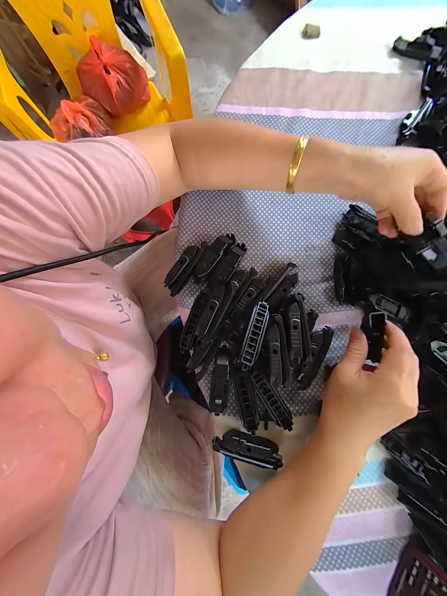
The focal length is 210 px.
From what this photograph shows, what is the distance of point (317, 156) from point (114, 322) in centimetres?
28.6

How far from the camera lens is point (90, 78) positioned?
0.718 meters

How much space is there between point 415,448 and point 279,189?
33.7cm

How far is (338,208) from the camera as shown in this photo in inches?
11.55

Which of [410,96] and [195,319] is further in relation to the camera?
[410,96]

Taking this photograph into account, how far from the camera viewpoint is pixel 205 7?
1.474 metres

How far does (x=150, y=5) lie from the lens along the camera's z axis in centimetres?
62.9

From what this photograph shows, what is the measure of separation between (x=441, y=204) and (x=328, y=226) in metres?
0.111

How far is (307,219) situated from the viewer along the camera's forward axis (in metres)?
0.292

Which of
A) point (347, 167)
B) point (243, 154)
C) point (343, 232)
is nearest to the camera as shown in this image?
point (347, 167)

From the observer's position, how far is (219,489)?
0.385 m

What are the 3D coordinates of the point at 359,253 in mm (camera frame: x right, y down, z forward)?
(181, -60, 273)

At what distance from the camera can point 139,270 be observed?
37.7 centimetres

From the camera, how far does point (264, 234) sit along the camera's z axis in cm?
29.0

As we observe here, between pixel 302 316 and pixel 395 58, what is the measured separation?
1.514 feet

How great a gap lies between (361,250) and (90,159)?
32.4 cm

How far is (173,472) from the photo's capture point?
337 millimetres

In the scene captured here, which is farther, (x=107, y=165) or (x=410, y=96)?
(x=410, y=96)

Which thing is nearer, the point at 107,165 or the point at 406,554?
the point at 107,165

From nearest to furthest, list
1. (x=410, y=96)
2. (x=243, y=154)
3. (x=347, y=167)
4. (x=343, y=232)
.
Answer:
(x=347, y=167), (x=243, y=154), (x=343, y=232), (x=410, y=96)

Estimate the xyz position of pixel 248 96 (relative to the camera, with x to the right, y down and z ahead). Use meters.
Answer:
(0.041, -0.328, 0.328)

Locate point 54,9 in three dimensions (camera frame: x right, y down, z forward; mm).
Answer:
(-561, -961, 671)
